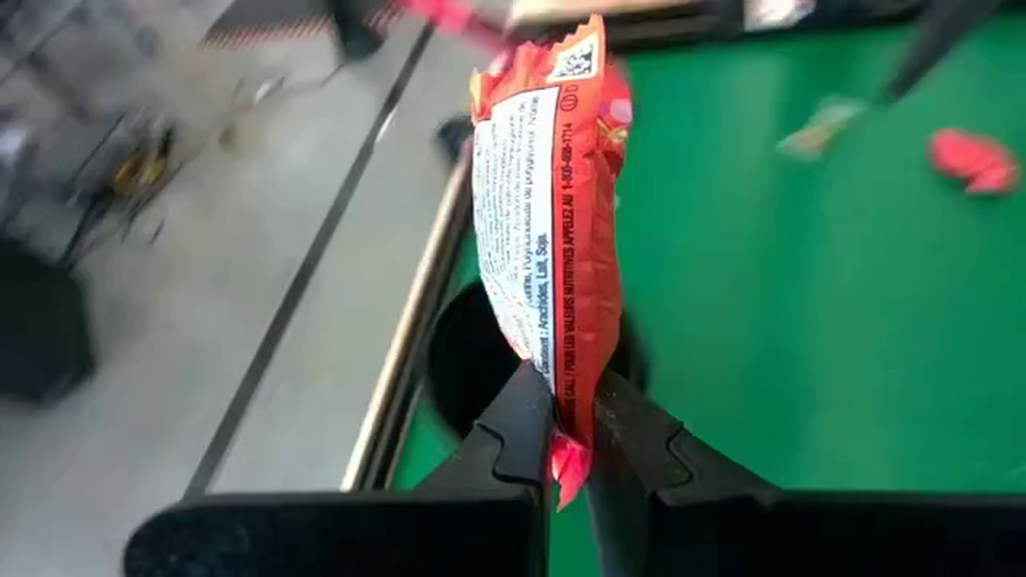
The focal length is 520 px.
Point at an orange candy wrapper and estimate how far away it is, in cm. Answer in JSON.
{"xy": [550, 95], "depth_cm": 8.5}
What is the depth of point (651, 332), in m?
0.437
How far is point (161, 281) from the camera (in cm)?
203.3
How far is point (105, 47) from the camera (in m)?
3.140
